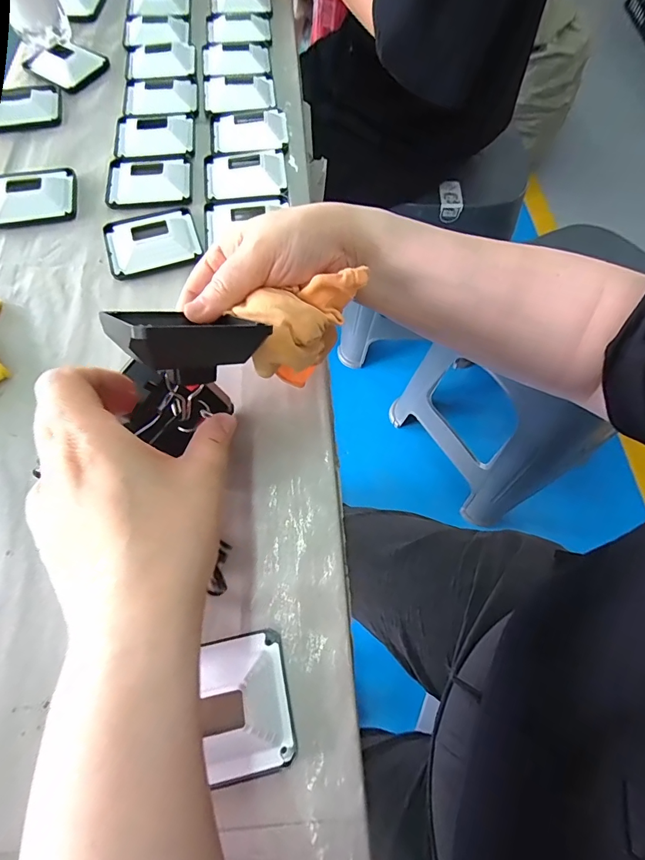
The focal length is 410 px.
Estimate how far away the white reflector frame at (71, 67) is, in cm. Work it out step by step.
Edge pixels: (23, 65), (109, 62)
Actual size ≈ 9.9 cm
Size in pixels = √((109 - 23)² + (65 - 62)²) = 86 px
Distance = focal length · actual size / size in pixels = 410 · 9.9 / 86 = 47.2 cm
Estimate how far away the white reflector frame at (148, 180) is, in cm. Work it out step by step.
Edge pixels: (106, 186), (191, 181)
Actual size ≈ 8.3 cm
Size in pixels = √((191 - 106)² + (186 - 181)²) = 85 px
Distance = focal length · actual size / size in pixels = 410 · 8.3 / 85 = 40.0 cm
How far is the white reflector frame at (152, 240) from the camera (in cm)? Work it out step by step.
Edge pixels: (107, 253), (197, 233)
Actual size ≈ 8.2 cm
Size in pixels = √((197 - 107)² + (253 - 233)²) = 92 px
Distance = focal length · actual size / size in pixels = 410 · 8.2 / 92 = 36.5 cm
